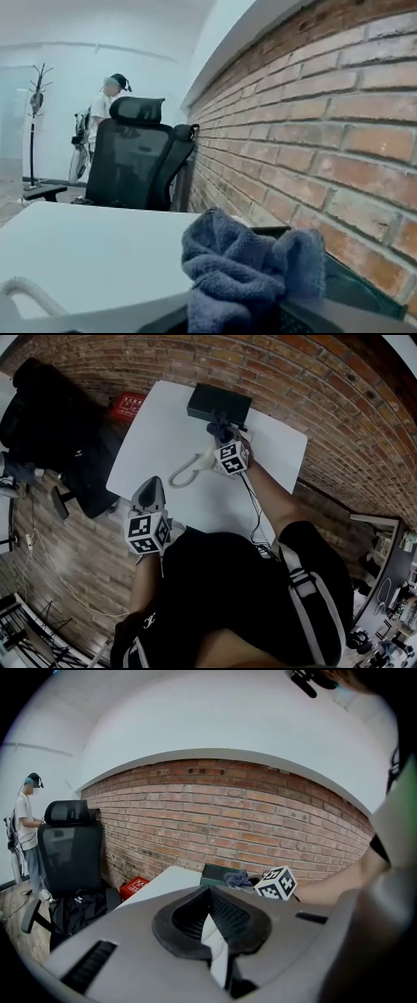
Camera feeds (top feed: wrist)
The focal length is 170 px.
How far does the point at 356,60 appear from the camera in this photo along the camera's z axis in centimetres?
24.0

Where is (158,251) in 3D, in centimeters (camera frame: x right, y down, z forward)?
(-9.7, 15.2, 29.2)

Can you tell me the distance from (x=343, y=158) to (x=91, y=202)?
46.96 inches

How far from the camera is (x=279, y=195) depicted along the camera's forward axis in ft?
1.257

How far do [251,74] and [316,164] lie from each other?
1.867 feet

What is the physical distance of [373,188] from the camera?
179mm

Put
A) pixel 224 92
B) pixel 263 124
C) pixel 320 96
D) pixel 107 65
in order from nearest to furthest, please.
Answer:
1. pixel 320 96
2. pixel 263 124
3. pixel 224 92
4. pixel 107 65

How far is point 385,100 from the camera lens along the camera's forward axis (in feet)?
0.591

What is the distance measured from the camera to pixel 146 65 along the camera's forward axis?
2566mm

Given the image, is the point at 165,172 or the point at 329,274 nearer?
the point at 329,274

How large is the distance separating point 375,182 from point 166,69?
3.065 metres

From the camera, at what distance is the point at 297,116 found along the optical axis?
384mm

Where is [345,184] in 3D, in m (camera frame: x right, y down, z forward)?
(0.224, 0.022, 0.228)

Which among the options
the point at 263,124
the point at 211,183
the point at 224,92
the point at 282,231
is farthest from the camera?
the point at 224,92

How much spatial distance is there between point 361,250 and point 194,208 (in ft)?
3.617

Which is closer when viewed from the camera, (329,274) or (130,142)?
(329,274)

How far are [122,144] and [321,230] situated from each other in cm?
104.3

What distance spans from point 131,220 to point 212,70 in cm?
108.5

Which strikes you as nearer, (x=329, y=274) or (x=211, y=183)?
(x=329, y=274)

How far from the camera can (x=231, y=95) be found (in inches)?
35.73

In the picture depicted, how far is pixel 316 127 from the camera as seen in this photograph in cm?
31.7

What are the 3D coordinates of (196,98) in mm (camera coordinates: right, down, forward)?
(-147, -805, 2048)

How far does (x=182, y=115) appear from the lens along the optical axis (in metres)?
2.855
